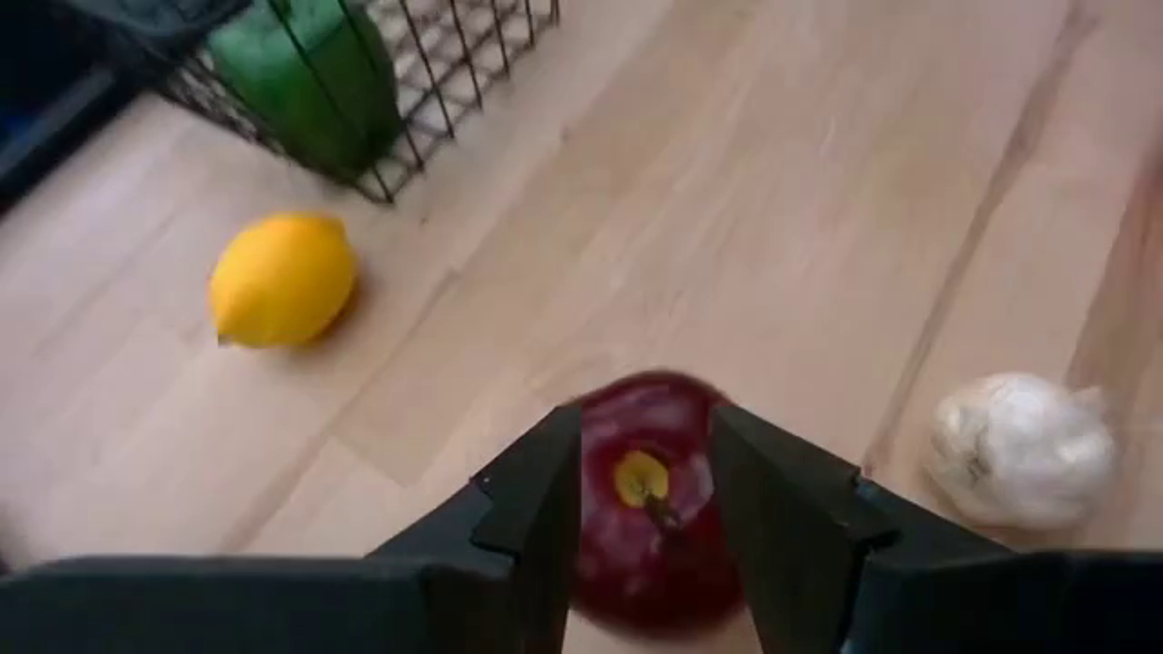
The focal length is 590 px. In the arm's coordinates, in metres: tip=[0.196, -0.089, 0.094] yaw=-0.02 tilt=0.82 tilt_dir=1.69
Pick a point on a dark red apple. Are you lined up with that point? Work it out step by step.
Dark red apple: pixel (649, 495)
Going straight down, the gripper lands at: (651, 477)
Error right in the image ≈ -0.001 m
Error up in the image ≈ -0.004 m
Image right, in the arm's axes = (cos(yaw), sin(yaw)) = (cos(-0.02), sin(-0.02)) = (1.000, -0.020)
Image up, in the arm's axes = (-sin(yaw), cos(yaw)) = (0.020, 1.000)
Move = error right × image right + error up × image up = -0.001 × (1.000, -0.020) + (-0.004) × (0.020, 1.000) = (-0.001, -0.004) m
New position = tip + move = (0.196, -0.089) + (-0.001, -0.004) = (0.195, -0.093) m
Length of the move = √((-0.001)² + (-0.004)²) = 0.004 m
Lined up (within 0.02 m)? 0.004 < 0.02, so yes
